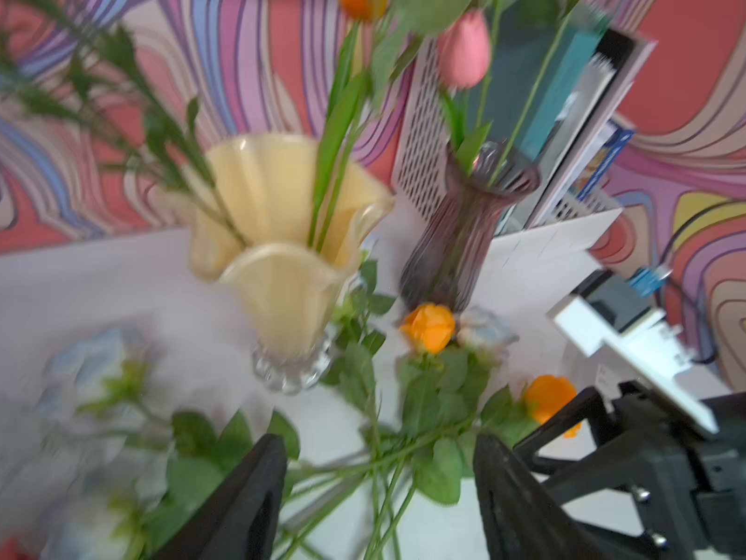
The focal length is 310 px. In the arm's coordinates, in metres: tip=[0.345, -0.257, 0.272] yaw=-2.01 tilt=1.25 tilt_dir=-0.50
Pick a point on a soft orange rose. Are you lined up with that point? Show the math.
Soft orange rose: pixel (429, 325)
Spot straight below the gripper: (325, 548)
Offset right in the image ≈ 0.101 m
Offset up in the image ≈ 0.193 m
Image right, in the arm's axes = (cos(yaw), sin(yaw)) = (cos(-2.01), sin(-2.01)) = (-0.425, -0.905)
Image up, in the arm's axes = (-sin(yaw), cos(yaw)) = (0.905, -0.425)
Move = offset right * image right + offset up * image up = 0.101 * (-0.425, -0.905) + 0.193 * (0.905, -0.425) = (0.132, -0.173) m
New position = tip + move = (0.345, -0.257) + (0.132, -0.173) = (0.477, -0.430) m
Length of the move = sqrt(0.132^2 + (-0.173)^2) = 0.218 m
Lined up (within 0.02 m)? 0.218 >= 0.02, so no
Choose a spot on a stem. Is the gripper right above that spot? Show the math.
Stem: pixel (510, 143)
Spot straight below the gripper: (325, 548)
Offset right in the image ≈ 0.146 m
Offset up in the image ≈ 0.289 m
Image right, in the arm's axes = (cos(yaw), sin(yaw)) = (cos(-2.01), sin(-2.01)) = (-0.425, -0.905)
Image up, in the arm's axes = (-sin(yaw), cos(yaw)) = (0.905, -0.425)
Move = offset right * image right + offset up * image up = 0.146 * (-0.425, -0.905) + 0.289 * (0.905, -0.425) = (0.199, -0.255) m
New position = tip + move = (0.345, -0.257) + (0.199, -0.255) = (0.544, -0.512) m
Length of the move = sqrt(0.199^2 + (-0.255)^2) = 0.323 m
Lined up (within 0.02 m)? 0.323 >= 0.02, so no
